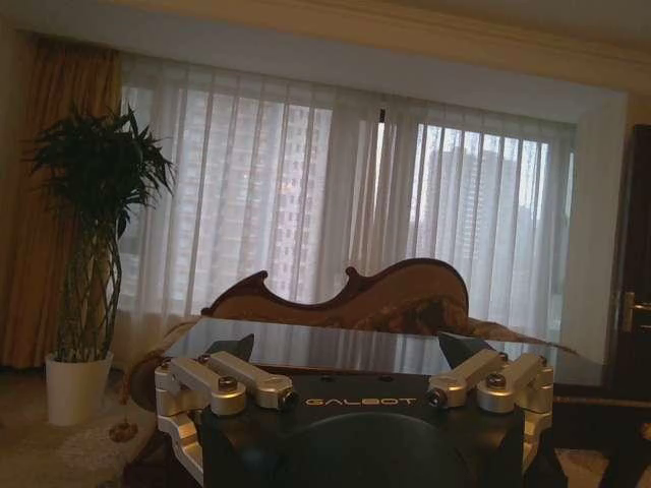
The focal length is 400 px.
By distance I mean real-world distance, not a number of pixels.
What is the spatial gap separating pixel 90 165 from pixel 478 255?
2837mm

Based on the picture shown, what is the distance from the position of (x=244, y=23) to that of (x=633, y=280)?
2.688 meters

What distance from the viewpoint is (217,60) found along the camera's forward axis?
2.730m

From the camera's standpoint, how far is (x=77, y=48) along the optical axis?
2.740m

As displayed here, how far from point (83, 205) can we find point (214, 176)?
3.429 ft

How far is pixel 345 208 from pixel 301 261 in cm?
54.2

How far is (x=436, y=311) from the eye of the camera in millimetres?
2332

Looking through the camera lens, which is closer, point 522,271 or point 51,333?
point 51,333

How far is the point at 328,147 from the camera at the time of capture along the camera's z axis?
123.39 inches

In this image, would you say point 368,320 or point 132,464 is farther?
point 368,320

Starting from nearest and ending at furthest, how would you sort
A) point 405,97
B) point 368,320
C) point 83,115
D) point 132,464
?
point 132,464, point 368,320, point 83,115, point 405,97

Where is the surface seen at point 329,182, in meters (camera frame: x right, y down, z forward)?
(0.007, -0.511, 3.137)

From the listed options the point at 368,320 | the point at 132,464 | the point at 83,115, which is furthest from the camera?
the point at 83,115

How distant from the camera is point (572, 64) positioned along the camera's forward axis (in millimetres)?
2407

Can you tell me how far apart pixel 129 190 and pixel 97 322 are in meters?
0.834

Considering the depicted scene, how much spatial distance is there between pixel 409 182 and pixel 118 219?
2.148 m

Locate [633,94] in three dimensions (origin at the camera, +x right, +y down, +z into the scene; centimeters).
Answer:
(190.8, -95.9, 246.7)

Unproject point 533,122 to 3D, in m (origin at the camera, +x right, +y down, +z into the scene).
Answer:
(1.755, -1.068, 3.380)

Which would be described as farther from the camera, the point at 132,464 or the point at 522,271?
the point at 522,271

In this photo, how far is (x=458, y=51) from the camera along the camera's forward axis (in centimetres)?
230.8

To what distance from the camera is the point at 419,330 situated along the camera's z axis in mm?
2288

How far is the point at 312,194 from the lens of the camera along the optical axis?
10.231 feet

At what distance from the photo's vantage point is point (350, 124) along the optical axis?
3.162 meters
